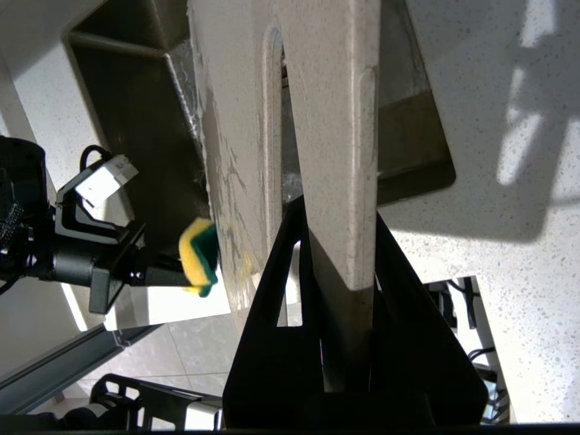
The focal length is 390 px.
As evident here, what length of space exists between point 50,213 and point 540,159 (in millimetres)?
510

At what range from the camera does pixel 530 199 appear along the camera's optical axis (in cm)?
38.6

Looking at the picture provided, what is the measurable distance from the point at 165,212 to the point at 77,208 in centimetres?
33.3

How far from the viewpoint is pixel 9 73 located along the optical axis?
2.556 ft

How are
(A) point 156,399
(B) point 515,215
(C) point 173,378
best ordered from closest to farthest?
1. (B) point 515,215
2. (A) point 156,399
3. (C) point 173,378

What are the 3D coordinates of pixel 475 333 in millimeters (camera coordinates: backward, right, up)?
(-449, 217, -136)

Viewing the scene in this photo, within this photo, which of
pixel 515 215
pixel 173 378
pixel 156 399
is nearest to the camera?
pixel 515 215

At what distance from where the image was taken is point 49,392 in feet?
2.307

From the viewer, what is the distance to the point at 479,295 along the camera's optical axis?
1.413 ft

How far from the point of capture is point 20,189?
0.374 meters

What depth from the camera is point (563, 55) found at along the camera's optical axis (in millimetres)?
365

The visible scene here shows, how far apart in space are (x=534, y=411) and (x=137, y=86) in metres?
0.814

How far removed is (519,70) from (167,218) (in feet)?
2.019

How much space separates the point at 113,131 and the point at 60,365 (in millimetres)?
455

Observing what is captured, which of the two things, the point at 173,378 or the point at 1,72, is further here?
the point at 173,378

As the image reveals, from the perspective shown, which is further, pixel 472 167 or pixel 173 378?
pixel 173 378

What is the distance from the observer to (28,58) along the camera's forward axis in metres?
0.752

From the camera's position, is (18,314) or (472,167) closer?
(472,167)

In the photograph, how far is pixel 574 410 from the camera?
0.406 meters

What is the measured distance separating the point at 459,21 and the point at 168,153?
0.574 metres

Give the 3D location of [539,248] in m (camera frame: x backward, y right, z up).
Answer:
(-0.390, 0.255, -0.031)

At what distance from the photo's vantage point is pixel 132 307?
717 mm

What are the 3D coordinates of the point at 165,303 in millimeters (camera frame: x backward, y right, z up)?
(-665, -216, -149)
